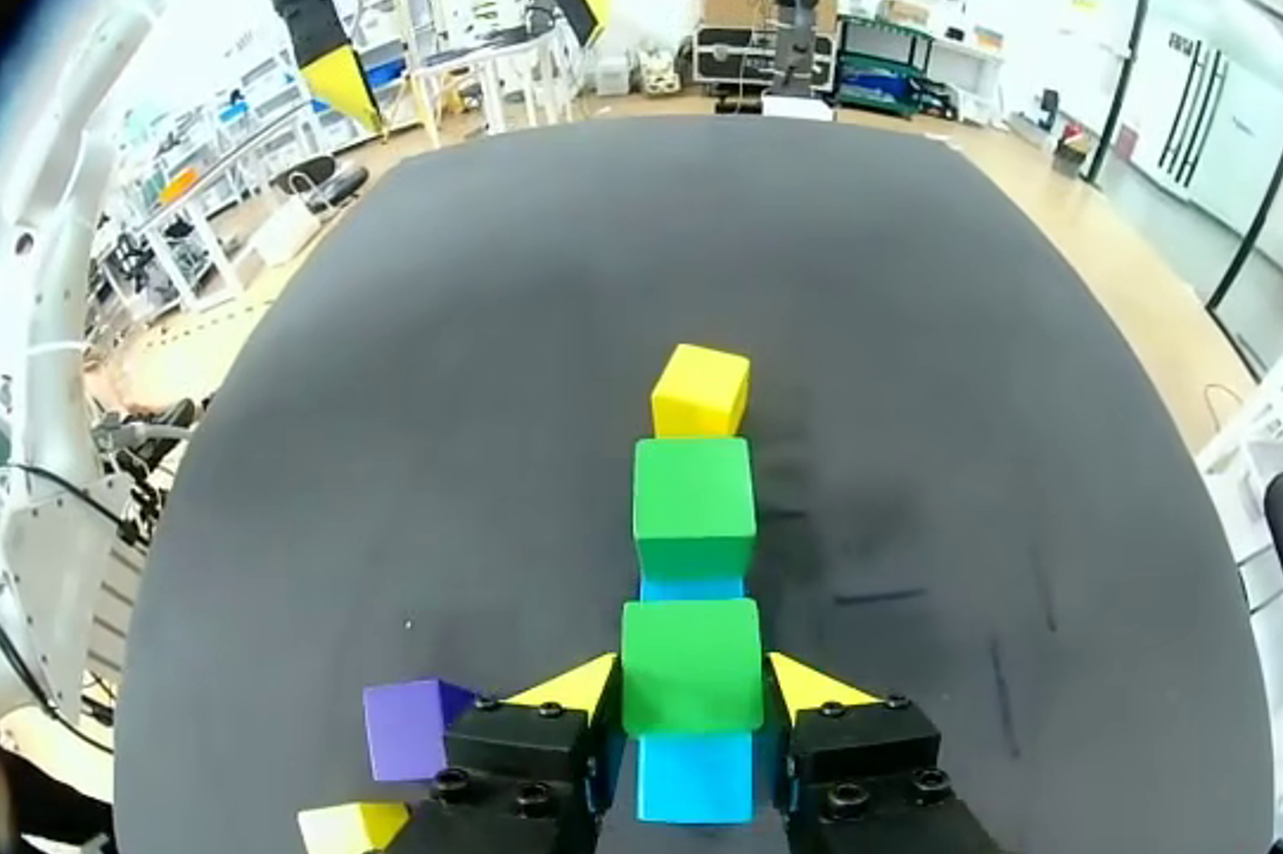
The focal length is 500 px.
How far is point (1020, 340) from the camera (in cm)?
25.5
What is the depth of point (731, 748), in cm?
11.8
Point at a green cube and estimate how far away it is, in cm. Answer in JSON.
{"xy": [691, 655], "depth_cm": 9.6}
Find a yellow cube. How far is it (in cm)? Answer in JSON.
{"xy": [703, 387], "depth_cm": 18.4}
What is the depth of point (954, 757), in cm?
13.9
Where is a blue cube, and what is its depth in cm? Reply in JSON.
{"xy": [691, 774], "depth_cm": 11.4}
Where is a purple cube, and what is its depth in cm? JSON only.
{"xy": [406, 715], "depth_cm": 11.6}
